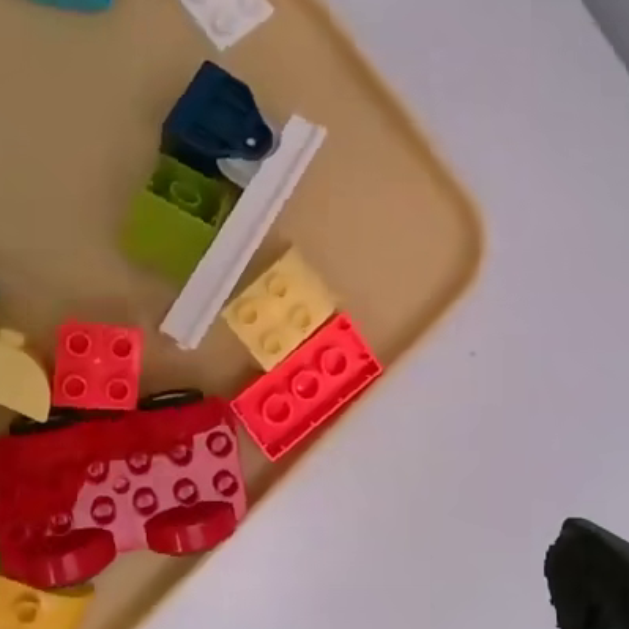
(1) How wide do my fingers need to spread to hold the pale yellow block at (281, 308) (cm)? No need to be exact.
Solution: Roughly 3cm.
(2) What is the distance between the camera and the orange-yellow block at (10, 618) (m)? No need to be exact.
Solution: About 0.23m.
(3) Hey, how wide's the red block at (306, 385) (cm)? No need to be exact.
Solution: I'd say 3cm.
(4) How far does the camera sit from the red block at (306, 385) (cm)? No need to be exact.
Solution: About 26cm from the camera.
